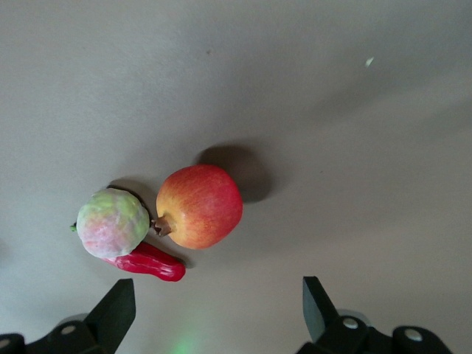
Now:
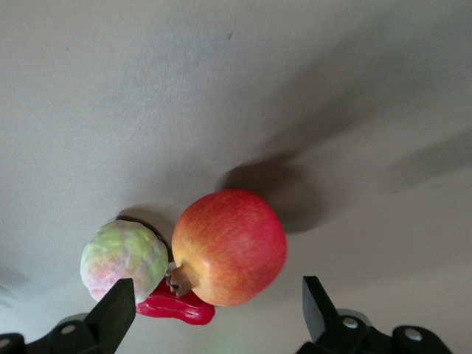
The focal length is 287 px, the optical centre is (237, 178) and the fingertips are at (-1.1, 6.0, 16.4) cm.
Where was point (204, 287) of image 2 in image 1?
[179, 231]
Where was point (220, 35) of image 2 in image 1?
[202, 51]
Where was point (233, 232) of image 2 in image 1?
[203, 191]
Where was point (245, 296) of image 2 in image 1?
[209, 238]
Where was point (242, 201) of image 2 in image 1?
[211, 171]
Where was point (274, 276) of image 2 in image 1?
[232, 227]
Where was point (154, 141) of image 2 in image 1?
[146, 124]
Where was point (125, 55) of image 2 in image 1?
[129, 57]
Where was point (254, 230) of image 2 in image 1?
[218, 191]
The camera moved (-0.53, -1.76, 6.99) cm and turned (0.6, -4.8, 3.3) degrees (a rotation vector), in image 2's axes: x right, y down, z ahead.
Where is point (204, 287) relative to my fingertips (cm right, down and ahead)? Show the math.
In image 1: (179, 231)
Lens distortion: small
With the camera's turn undone = (179, 231) rotated by (-0.6, 4.8, -3.3) degrees = (207, 236)
Disparity in y = 236 - 287 = -51 px
Pixels from centre = 236 - 178 = 58 px
Depth = (focal length * move down - pixels from centre * move ahead) / disparity = (287 * (-1.76) - 58 * 6.99) / (-51) = (-505.12 - 405.42) / (-51) = -910.54 / (-51) = 17.9 cm
Right of the camera = (x - centre x) * depth / focal length = (204 - 237) * 17.9 / 287 = -2.1 cm
Down from the camera = (y - centre y) * depth / focal length = (287 - 178) * 17.9 / 287 = 6.8 cm
From the fingertips = (right, down, depth) - fingertips = (-2.1, 6.8, 17.9) - (-1.1, 6.0, 16.4) = (-1.0, 0.8, 1.5) cm
Between the fingers? maybe
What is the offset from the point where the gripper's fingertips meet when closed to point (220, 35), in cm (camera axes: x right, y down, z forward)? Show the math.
In image 1: (202, 51)
Lens distortion: small
With the camera's turn undone = (202, 51) rotated by (-0.6, 4.8, -3.3) degrees = (219, 57)
Disparity in y = 57 - 35 = 22 px
Pixels from centre = 57 - 178 = -121 px
Depth = (focal length * move down - pixels from centre * move ahead) / disparity = (287 * (-1.76) - (-121) * 6.99) / 22 = (-505.12 - (-845.79)) / 22 = 340.67 / 22 = 15.5 cm
Right of the camera = (x - centre x) * depth / focal length = (220 - 237) * 15.5 / 287 = -0.9 cm
Down from the camera = (y - centre y) * depth / focal length = (35 - 178) * 15.5 / 287 = -7.7 cm
From the fingertips = (right, down, depth) - fingertips = (-0.9, -7.7, 15.5) - (-1.1, 6.0, 16.4) = (0.2, -13.7, -0.9) cm
Between the fingers? no
